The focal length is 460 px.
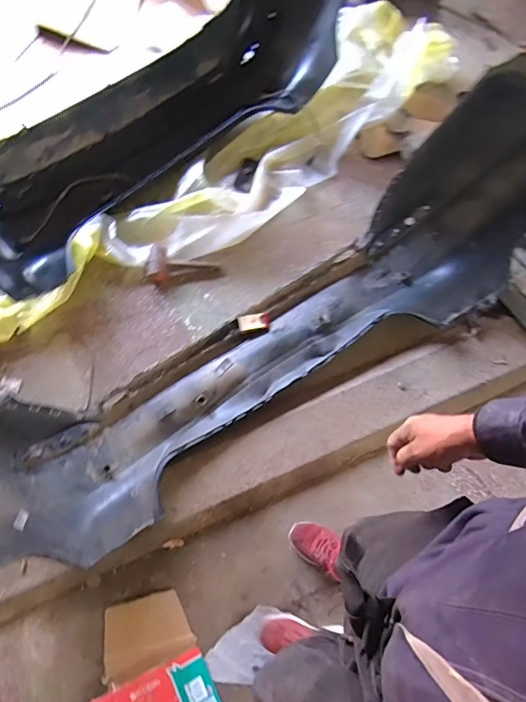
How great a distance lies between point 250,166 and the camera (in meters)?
1.914

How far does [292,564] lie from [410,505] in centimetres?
40.1

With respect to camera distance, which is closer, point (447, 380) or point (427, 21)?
point (447, 380)

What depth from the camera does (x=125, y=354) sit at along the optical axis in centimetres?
159.5

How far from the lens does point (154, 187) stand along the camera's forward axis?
188.4 centimetres

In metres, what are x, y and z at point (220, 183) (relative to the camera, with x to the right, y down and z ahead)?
(-0.184, -0.681, 1.889)

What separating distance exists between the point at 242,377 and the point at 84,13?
6.646 feet

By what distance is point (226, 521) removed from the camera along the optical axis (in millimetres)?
1388

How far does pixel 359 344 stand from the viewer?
1.619 m

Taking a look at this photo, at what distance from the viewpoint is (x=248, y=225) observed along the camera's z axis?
1.728m

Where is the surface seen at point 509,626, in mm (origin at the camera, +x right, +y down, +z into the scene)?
(133, 151, 263)

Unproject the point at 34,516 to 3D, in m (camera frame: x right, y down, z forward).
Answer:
(-0.629, 0.454, 1.202)

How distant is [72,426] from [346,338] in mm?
954

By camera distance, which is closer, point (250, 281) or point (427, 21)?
point (250, 281)

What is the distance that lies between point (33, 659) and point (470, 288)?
178.8 centimetres

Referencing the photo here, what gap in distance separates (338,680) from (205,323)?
116.8cm

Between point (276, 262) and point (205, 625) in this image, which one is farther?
point (276, 262)

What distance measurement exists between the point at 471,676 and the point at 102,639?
1323 millimetres

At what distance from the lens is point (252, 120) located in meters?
1.893

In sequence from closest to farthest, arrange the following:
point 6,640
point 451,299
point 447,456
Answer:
point 447,456
point 6,640
point 451,299

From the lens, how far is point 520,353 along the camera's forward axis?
1632mm

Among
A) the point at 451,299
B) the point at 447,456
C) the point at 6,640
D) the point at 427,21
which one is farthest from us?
the point at 427,21

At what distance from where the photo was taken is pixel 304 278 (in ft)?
5.553
